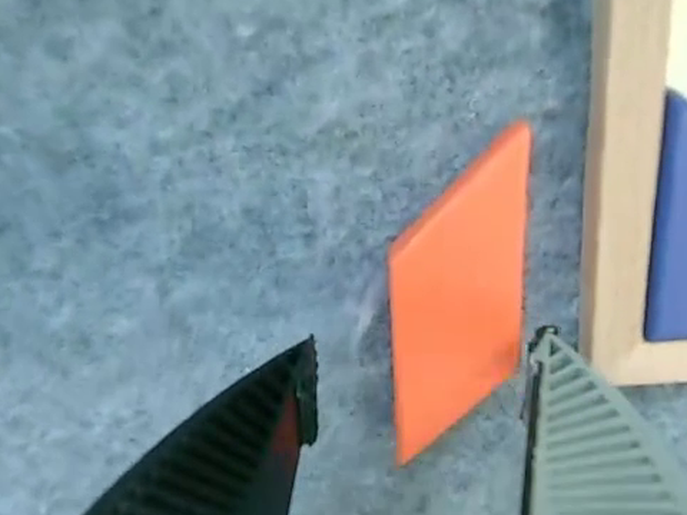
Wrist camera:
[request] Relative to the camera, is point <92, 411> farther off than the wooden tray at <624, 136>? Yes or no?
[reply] Yes
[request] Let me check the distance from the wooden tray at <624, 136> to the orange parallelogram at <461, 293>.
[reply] 4.0 cm
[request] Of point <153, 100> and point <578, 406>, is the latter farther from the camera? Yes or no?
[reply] No
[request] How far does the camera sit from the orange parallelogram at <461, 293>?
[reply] 12.4 cm
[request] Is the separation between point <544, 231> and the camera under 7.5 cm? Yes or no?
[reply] No
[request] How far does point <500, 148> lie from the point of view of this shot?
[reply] 11.6 cm
